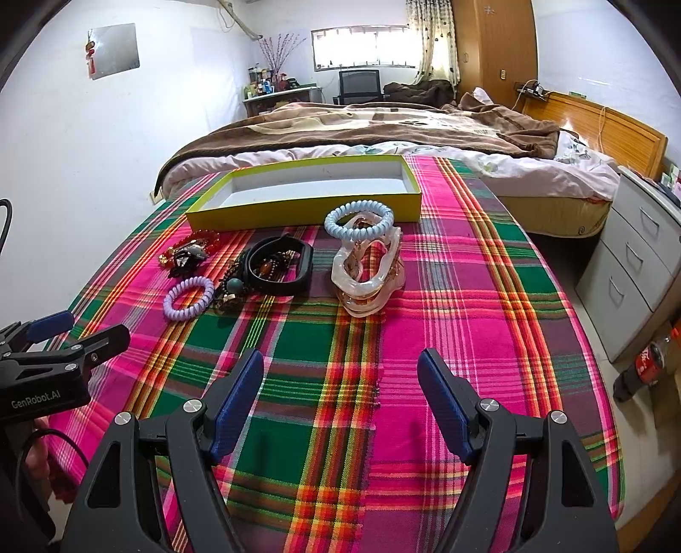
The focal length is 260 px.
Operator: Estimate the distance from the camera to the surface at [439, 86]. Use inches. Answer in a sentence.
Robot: It's 73 inches away.
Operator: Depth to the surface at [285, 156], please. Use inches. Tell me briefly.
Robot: Estimated at 29 inches.
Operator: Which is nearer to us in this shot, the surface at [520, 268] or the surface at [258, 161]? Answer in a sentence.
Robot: The surface at [520, 268] is nearer the lens.
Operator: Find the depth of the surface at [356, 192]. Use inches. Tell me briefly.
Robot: Depth: 13 inches.
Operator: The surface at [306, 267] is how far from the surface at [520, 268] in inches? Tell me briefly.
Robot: Roughly 8 inches in a straight line.
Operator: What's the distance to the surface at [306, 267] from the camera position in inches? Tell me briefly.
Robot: 8 inches from the camera.
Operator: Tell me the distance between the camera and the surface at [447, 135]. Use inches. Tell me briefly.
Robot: Depth: 34 inches.
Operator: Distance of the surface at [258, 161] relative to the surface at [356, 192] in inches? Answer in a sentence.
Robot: It comes to 22 inches.
